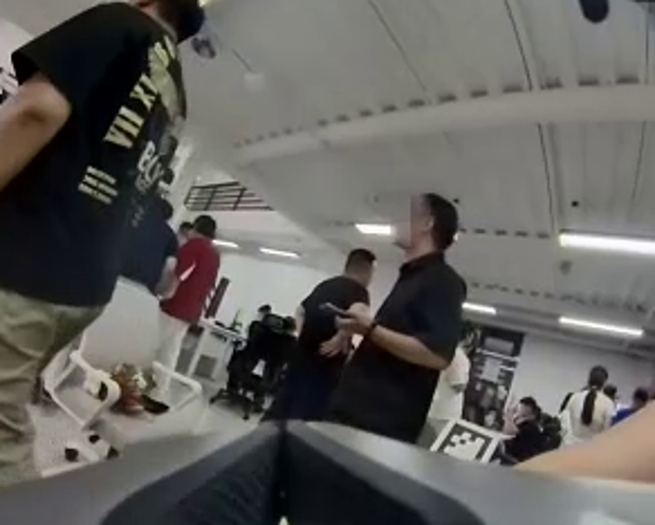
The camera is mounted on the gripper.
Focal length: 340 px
Compute the depth of the spot at 487,290 in camera coordinates. A rough figure will do.

5.4 m

Compute the depth of the spot at 499,335 in camera coordinates. A rough figure will do.

5.5 m

Compute the depth of the spot at 570,167 in camera coordinates. A rough figure will do.

2.4 m

Compute the depth of the spot at 465,162 in camera coordinates. A rough figure will do.

2.9 m

Compute the depth of the spot at 288,79 in camera coordinates. A rough figure will do.

2.6 m

Compute the depth of the spot at 568,295 in camera coordinates. A rough figure will do.

4.6 m

From the camera's point of view, is the spot at 299,218 more than 10 m away? Write 1 for yes and 0 for no.

0

